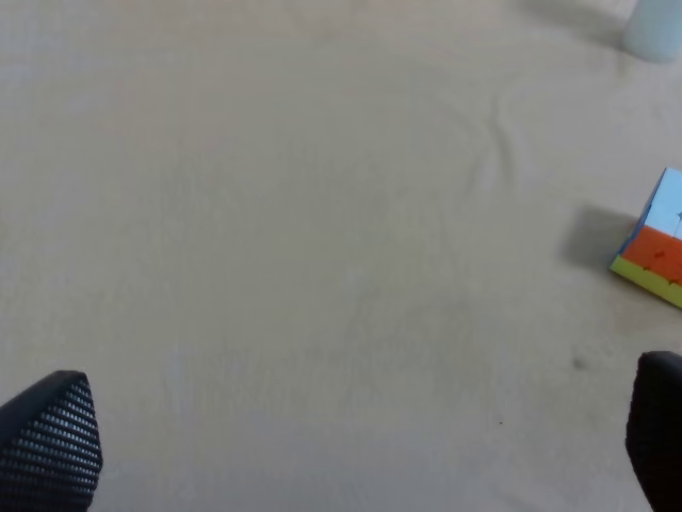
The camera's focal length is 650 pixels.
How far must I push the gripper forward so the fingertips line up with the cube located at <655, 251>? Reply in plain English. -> Only counting the approach direction, the cube located at <655, 251> is forward of the fingertip plane by 0.266 meters.
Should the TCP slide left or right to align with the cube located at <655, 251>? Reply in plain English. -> The side of the gripper that the cube located at <655, 251> is on is the right.
